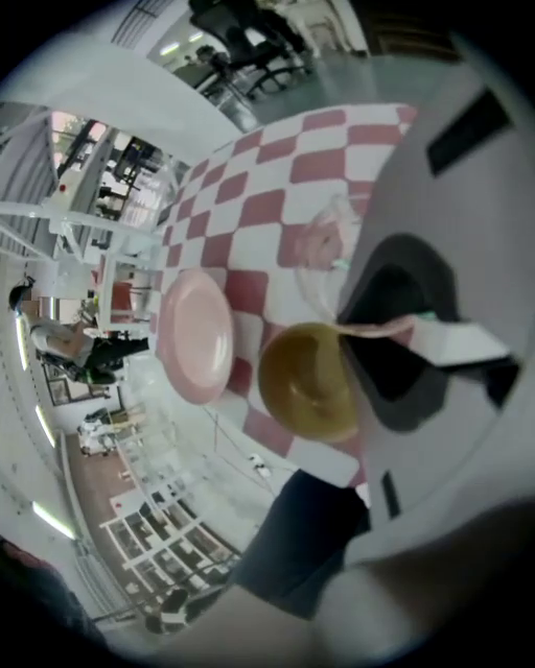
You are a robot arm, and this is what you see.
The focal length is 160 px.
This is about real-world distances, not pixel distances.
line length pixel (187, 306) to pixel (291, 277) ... 9 inches
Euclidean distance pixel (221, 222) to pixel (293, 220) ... 6 inches
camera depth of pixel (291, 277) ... 7 inches
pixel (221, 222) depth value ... 10 inches
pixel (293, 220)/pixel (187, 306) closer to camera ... Pixel (293, 220)
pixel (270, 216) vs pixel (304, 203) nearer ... Pixel (304, 203)
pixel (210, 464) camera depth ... 55 inches
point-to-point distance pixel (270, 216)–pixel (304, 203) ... 2 inches
